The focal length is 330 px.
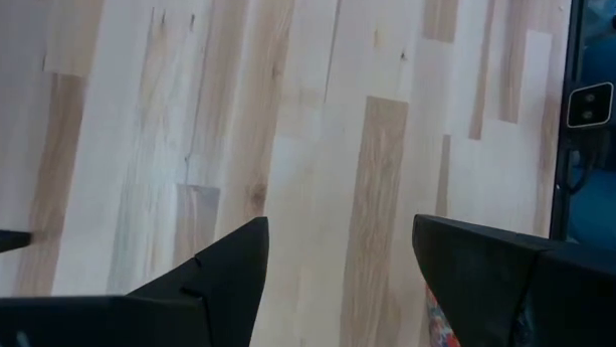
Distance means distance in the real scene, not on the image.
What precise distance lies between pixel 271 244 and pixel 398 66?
8.93 inches

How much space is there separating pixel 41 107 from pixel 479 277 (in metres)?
0.364

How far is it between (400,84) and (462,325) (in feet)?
0.994

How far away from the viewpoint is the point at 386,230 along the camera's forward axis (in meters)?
0.336

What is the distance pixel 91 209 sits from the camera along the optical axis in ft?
0.967

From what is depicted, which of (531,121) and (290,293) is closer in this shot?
(290,293)

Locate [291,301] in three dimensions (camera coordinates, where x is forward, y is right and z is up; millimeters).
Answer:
(319, -16, -126)

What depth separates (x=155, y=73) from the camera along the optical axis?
1.009 ft

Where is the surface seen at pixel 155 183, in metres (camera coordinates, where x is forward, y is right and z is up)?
(0.304, -0.142, -0.009)

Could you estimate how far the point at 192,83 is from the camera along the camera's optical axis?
1.025ft

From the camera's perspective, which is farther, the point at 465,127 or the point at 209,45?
the point at 465,127

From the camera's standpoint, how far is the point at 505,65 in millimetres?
364

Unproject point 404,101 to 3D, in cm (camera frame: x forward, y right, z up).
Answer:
(34.4, 10.2, 7.7)

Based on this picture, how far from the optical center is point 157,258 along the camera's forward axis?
30.2 cm

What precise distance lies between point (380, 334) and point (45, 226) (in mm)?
333

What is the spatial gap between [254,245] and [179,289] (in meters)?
0.028

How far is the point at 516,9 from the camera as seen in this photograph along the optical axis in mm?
368

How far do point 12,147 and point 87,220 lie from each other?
0.091 metres

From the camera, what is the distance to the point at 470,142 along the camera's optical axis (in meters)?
0.354

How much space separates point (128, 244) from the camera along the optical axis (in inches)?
11.74
